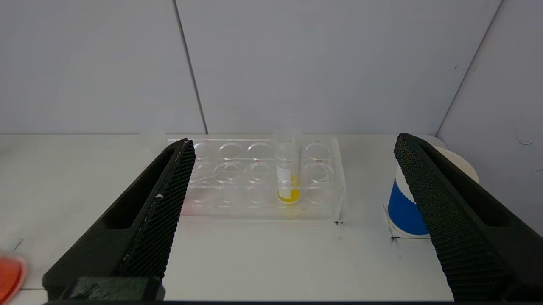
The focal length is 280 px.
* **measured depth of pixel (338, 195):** 328 mm
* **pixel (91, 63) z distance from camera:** 403 mm
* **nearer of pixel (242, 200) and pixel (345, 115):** pixel (242, 200)
